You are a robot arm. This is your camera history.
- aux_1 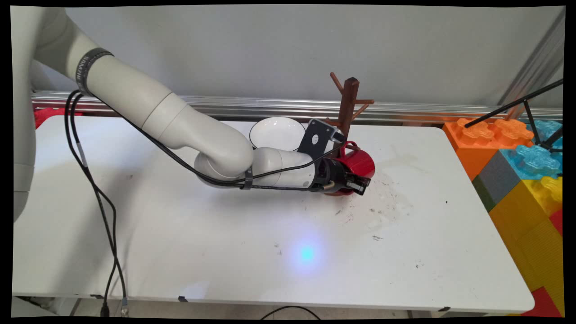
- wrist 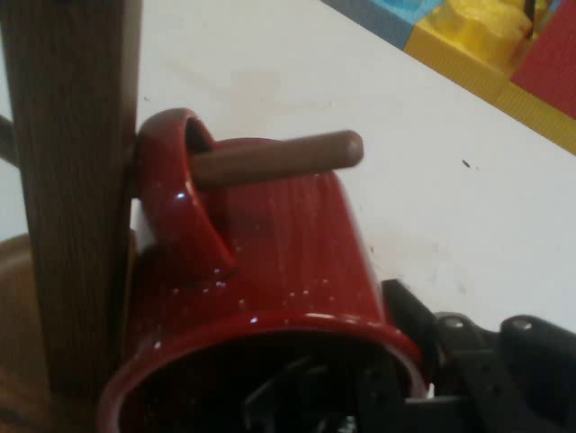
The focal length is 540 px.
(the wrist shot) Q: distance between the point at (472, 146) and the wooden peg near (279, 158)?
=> 0.349 metres.
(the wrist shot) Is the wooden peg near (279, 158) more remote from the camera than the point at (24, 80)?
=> Yes.
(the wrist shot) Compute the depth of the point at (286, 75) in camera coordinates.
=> 0.443 metres.
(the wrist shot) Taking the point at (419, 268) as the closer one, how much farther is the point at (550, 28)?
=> 0.327 metres.
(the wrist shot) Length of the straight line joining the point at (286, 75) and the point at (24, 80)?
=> 0.342 metres.
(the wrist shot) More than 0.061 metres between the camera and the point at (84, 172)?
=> Yes.
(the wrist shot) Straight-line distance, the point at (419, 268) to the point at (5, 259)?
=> 0.235 metres.
